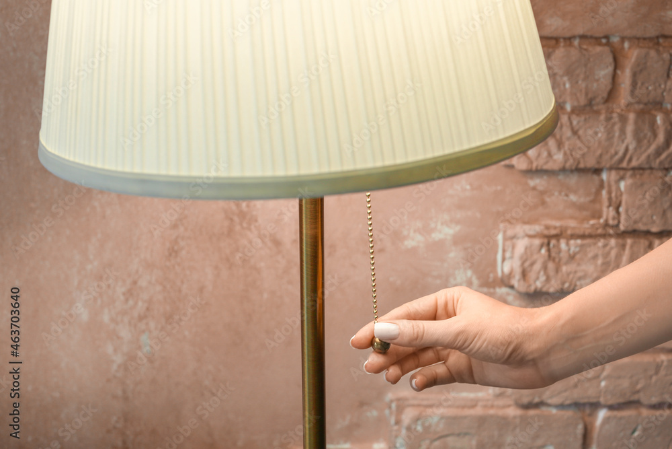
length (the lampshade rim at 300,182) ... 40.0 centimetres
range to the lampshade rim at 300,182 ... 66.3 centimetres
